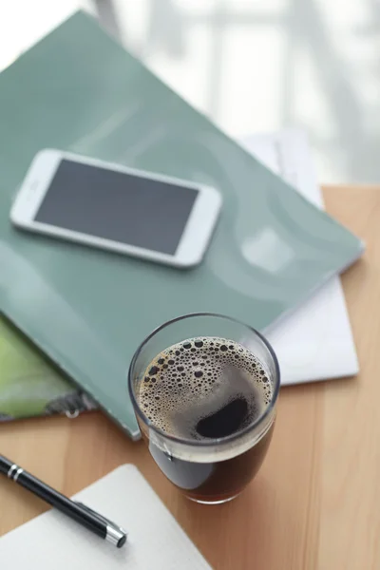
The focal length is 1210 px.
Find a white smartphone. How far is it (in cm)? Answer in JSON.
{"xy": [117, 208], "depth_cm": 82.6}
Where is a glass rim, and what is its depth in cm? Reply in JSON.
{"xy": [210, 440], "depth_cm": 64.7}
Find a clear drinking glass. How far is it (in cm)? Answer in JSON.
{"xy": [208, 454], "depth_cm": 65.4}
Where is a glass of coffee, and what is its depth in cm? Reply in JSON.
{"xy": [206, 403], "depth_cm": 68.6}
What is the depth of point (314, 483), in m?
0.72
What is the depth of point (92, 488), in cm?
72.5
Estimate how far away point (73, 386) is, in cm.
76.0
